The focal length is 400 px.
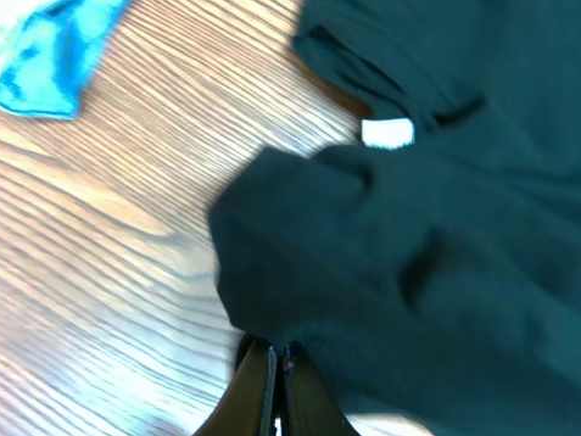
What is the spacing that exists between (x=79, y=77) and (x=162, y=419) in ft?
0.694

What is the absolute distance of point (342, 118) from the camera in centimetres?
24.9

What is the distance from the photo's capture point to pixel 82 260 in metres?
0.238

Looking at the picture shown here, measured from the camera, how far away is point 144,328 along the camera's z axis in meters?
0.238

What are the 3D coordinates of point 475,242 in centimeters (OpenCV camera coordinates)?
(11.1, 1.5, 23.9)

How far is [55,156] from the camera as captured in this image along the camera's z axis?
24.0cm

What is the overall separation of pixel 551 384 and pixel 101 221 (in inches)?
11.12

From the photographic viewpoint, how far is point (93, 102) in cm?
24.2

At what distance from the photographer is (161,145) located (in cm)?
24.3

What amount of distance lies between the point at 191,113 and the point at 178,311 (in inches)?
4.79

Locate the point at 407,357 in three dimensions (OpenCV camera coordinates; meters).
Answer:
(0.064, 0.077, 0.219)

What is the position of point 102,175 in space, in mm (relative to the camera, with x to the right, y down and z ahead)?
(-116, -26, 241)

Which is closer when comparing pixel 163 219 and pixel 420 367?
pixel 420 367

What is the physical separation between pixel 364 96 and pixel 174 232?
142mm

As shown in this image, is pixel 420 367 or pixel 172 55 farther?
pixel 172 55

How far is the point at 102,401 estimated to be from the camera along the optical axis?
0.770 feet

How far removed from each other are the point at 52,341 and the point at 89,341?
2.2cm

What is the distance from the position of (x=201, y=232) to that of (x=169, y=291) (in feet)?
0.135

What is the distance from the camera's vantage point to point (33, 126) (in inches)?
9.45

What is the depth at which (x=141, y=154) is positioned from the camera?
24.2 centimetres
